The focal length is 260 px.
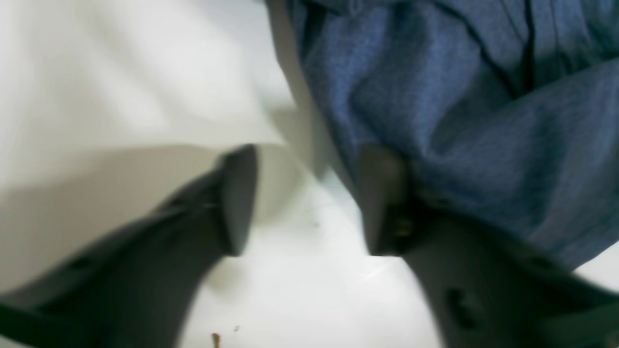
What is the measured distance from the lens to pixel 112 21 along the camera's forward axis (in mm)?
125

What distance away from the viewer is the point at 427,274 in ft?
0.261

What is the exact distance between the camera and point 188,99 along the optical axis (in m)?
0.130

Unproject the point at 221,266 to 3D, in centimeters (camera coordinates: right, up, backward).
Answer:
(-4.7, -4.5, -13.1)

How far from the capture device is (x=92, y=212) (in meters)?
0.124

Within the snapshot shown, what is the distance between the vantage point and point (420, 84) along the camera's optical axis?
4.34 inches

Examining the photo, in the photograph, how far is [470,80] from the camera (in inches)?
5.42

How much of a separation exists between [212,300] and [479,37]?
0.187 m

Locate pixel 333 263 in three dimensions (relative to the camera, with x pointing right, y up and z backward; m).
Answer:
(0.010, -0.046, -0.139)

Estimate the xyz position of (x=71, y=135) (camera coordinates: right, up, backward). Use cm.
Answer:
(-11.5, 1.9, -12.2)

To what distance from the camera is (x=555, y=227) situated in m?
0.138

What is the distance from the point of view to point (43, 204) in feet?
0.395

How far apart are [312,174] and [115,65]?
109 mm

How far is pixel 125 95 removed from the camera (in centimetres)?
12.6

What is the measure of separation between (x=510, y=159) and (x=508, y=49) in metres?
0.063

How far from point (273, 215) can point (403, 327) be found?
94 mm

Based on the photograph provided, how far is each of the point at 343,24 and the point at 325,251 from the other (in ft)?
0.349

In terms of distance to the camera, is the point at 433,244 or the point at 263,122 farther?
the point at 263,122

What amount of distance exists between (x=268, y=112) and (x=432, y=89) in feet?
0.257

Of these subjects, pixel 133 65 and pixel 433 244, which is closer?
pixel 433 244
